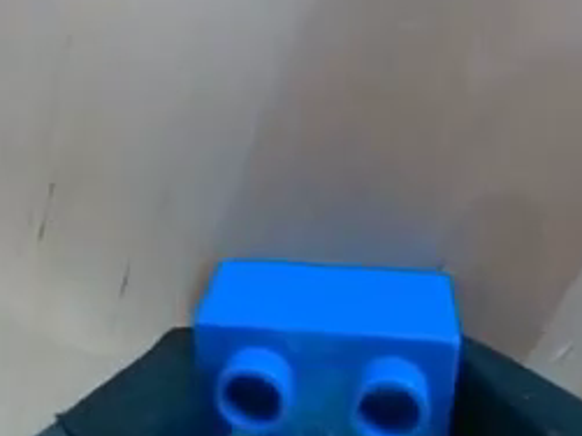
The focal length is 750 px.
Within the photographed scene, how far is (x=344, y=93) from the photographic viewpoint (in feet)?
0.286

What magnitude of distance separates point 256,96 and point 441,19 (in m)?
0.022

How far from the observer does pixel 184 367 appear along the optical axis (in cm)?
9.0

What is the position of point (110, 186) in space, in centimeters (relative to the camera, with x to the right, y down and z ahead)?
(-2.3, -0.4, 9.4)

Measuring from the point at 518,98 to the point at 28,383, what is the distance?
76mm

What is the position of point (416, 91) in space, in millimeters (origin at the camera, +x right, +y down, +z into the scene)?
(14, -14, 86)

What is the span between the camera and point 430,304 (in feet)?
0.291

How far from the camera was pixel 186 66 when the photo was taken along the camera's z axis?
0.088m

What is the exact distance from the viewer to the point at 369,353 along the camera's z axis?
0.083 meters

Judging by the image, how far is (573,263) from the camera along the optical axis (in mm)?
91

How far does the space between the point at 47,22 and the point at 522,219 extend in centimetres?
6.1

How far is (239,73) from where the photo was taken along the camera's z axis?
87 mm

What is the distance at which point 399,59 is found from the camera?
0.280 feet

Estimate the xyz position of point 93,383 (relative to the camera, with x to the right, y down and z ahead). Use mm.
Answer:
(-28, 23, 104)

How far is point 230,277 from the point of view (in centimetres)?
9.6

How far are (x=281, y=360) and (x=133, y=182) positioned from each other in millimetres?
29
